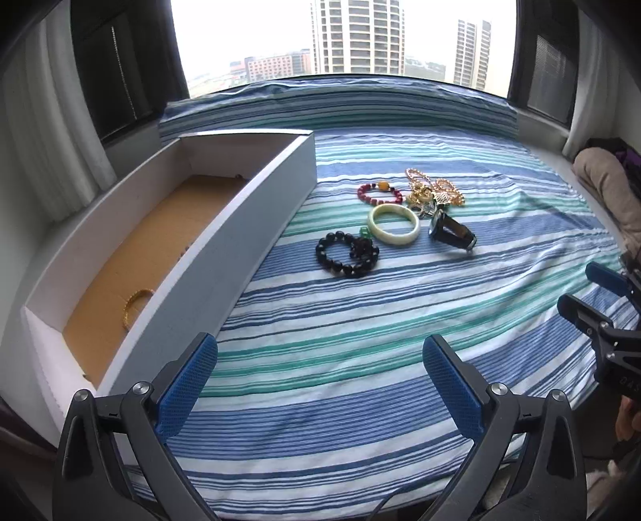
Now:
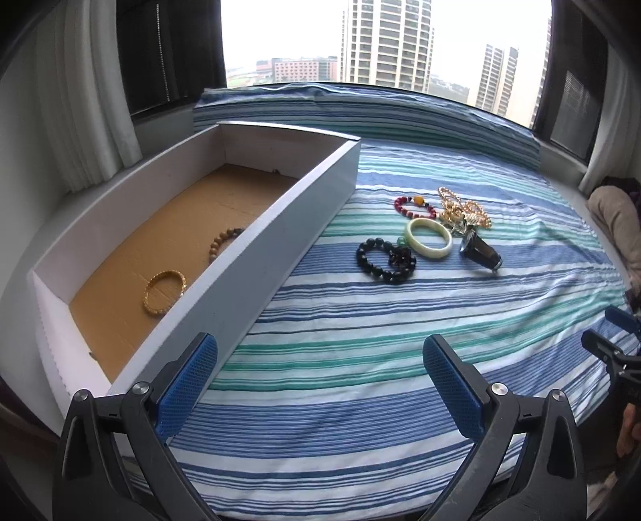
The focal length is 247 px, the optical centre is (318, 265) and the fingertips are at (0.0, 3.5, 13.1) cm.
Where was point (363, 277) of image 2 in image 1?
[324, 274]
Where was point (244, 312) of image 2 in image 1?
[208, 320]
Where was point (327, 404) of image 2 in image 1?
[290, 406]
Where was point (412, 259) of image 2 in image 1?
[374, 249]
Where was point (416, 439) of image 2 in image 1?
[384, 437]
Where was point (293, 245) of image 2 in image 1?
[250, 250]
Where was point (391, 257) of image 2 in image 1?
[352, 250]
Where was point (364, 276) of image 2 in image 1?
[324, 273]
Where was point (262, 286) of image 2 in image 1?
[223, 294]
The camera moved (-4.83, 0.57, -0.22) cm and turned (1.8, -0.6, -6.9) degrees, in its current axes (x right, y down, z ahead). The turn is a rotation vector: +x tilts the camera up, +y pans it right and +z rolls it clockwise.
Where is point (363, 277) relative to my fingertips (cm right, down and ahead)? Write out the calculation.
In image 1: (324, 274)
Lens distortion: small
Without the rotation = (324, 274) rotated by (-1.8, 0.6, 6.9) degrees = (325, 283)
Shift in x = 325 − 363 = -38 px
Pixels from centre = 325 − 318 = 7 px
Depth = (focal length × move right − pixels from centre × move ahead) ÷ shift = (247 × (-4.83) − 7 × (-0.22)) ÷ (-38) = (-1193.01 − (-1.54)) ÷ (-38) = -1191.47 ÷ (-38) = 31.4 cm
Right of the camera = (x − centre x) × depth ÷ focal length = (363 − 318) × 31.4 ÷ 247 = 5.7 cm
Down from the camera = (y − centre y) × depth ÷ focal length = (277 − 265) × 31.4 ÷ 247 = 1.5 cm
Offset = (right, down, depth) − fingertips = (5.7, 1.5, 31.4) − (0.0, 3.5, 13.1) = (5.7, -2.0, 18.3) cm
Would the fingertips close on that exact spot? no
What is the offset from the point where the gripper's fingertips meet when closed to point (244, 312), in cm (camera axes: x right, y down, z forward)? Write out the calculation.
In image 1: (208, 320)
Lens distortion: too large to triangulate
Estimated depth ≈ 23.3 cm
Right of the camera ≈ -7.3 cm
Down from the camera ≈ 4.6 cm
Offset = (right, down, depth) − fingertips = (-7.3, 4.6, 23.3) − (0.0, 3.5, 13.1) = (-7.3, 1.1, 10.2) cm
Would the fingertips close on that exact spot? no
